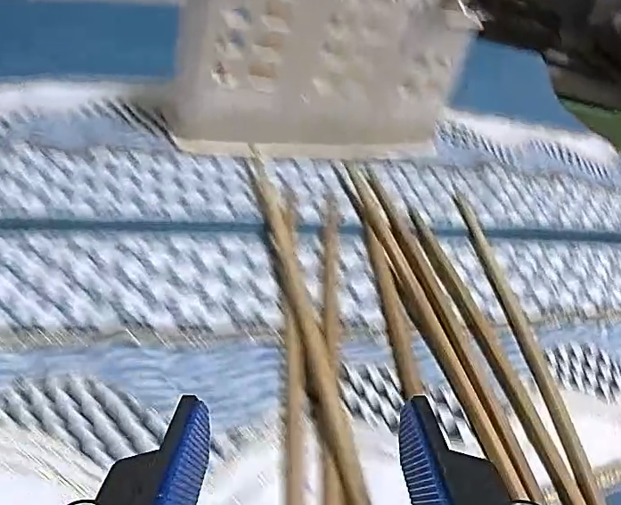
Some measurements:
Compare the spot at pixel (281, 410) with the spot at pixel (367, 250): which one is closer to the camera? spot at pixel (281, 410)
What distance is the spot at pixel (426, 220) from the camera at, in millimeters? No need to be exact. 331
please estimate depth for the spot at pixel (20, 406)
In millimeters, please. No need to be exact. 183
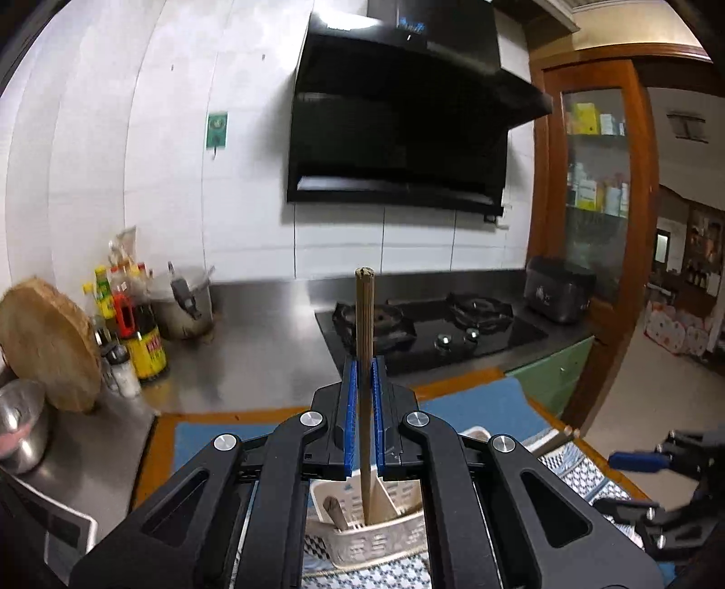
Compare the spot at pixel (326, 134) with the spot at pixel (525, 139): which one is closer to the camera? spot at pixel (326, 134)
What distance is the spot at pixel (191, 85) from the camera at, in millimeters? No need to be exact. 622
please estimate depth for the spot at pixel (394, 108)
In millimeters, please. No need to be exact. 800
